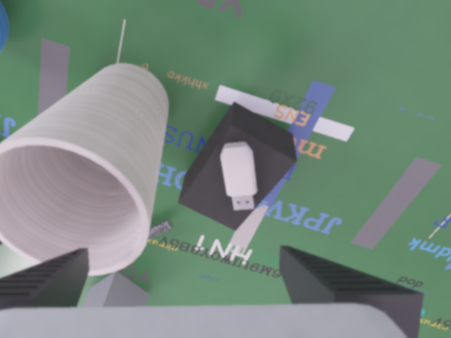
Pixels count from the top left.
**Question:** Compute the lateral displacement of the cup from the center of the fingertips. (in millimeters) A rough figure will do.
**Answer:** Left by 62 millimeters.

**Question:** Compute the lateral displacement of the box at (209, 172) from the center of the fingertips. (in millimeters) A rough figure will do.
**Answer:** Right by 15 millimeters.

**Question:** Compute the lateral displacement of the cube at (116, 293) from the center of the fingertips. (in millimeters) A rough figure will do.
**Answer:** Left by 58 millimeters.

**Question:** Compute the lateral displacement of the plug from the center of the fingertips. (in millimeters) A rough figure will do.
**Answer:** Right by 31 millimeters.

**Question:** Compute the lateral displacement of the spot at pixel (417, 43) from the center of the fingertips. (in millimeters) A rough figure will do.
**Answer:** Right by 124 millimeters.

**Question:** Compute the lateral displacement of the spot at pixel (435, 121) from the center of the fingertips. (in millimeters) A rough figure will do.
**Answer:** Right by 148 millimeters.

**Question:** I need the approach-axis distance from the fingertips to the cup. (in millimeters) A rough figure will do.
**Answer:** Around 55 millimeters.

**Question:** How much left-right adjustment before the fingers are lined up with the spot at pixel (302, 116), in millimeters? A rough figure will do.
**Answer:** Right by 72 millimeters.

